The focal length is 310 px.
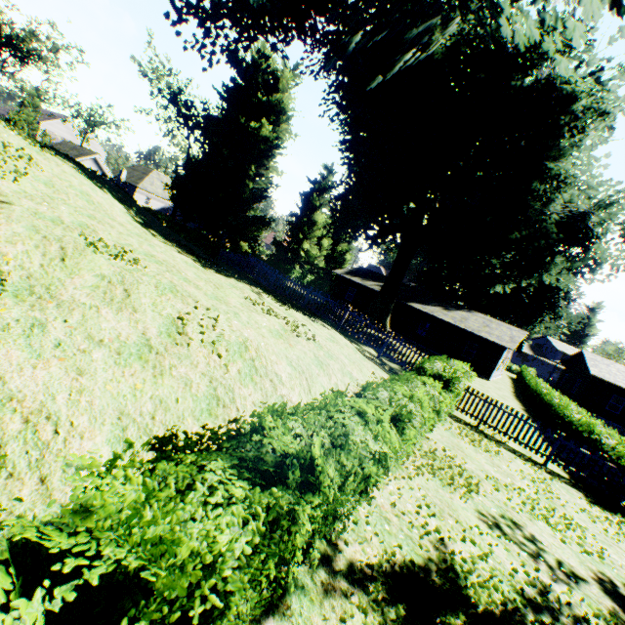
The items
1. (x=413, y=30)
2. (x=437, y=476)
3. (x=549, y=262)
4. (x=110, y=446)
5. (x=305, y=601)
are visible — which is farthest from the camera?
(x=549, y=262)

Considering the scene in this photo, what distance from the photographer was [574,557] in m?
6.70

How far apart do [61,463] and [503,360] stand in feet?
119

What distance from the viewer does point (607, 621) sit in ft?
17.2

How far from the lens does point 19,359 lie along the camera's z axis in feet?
13.3

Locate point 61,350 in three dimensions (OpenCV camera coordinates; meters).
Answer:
(-3.60, 0.54, 4.47)

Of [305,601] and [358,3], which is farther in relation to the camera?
[358,3]

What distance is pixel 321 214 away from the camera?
43.4 meters

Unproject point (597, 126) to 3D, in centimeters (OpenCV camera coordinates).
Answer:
(1492, -975, 1638)

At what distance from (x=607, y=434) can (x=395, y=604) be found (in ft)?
50.7

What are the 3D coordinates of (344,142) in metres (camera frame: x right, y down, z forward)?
(2.82, -15.12, 27.73)

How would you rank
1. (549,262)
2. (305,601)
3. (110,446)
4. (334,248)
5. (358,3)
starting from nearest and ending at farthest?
(305,601) → (110,446) → (358,3) → (549,262) → (334,248)

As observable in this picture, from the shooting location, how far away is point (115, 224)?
9.45m

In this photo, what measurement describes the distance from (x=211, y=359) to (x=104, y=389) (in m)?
1.90

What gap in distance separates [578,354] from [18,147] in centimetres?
4906

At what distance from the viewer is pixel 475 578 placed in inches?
193

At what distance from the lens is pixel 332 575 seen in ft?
13.0

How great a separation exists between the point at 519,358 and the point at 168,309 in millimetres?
85577

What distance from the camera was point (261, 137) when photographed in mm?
35188

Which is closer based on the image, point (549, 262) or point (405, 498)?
point (405, 498)

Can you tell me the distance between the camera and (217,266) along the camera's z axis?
13.4 meters

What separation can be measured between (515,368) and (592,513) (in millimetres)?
50277
